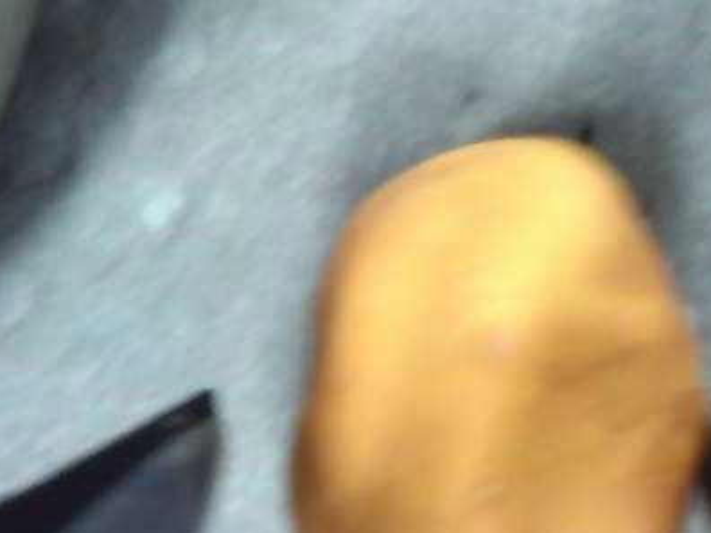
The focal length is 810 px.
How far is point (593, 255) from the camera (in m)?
0.112
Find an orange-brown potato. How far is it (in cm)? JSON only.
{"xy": [507, 413], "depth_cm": 10.3}
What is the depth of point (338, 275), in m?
0.124
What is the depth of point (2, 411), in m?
0.170
